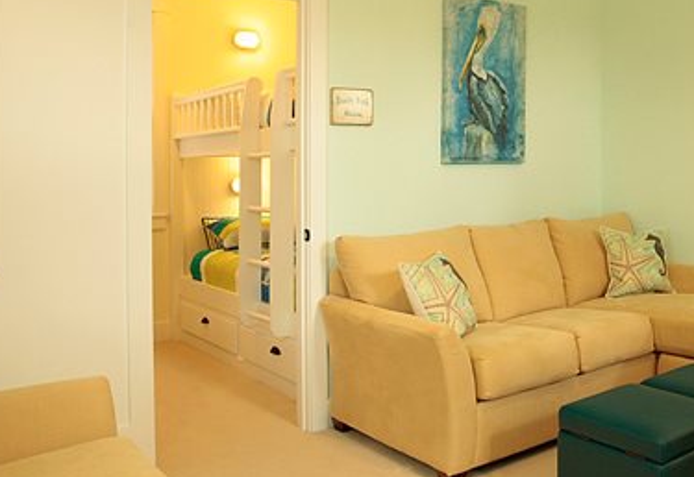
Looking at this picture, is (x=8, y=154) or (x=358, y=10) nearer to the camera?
(x=8, y=154)

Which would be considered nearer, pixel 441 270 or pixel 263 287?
pixel 441 270

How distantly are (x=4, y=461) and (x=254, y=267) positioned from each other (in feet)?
8.51

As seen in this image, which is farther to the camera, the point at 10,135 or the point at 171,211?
the point at 171,211

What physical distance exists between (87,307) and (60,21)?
1046 mm

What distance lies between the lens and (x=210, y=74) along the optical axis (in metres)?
6.02

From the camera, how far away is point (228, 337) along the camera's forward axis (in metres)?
4.92

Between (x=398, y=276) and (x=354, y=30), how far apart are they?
123cm

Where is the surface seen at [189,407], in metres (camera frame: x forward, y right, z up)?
(4.03, -0.79, -0.87)

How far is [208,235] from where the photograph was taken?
5774 millimetres

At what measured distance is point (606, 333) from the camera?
3.28 meters

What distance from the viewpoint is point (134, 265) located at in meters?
3.01

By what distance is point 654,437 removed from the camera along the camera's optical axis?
2.23 meters

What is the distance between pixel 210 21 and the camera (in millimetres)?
5974

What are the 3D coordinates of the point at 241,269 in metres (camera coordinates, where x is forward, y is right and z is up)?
(4.72, -0.63, -0.18)

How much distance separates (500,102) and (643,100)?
102cm

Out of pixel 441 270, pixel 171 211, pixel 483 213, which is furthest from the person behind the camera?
pixel 171 211

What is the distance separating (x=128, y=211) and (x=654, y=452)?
2.08 meters

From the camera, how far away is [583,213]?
460cm

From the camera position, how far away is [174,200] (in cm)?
588

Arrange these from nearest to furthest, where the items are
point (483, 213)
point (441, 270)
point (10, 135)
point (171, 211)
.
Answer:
point (10, 135)
point (441, 270)
point (483, 213)
point (171, 211)

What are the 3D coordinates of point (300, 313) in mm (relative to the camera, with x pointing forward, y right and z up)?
(3635, -204, -353)

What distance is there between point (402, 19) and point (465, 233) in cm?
116
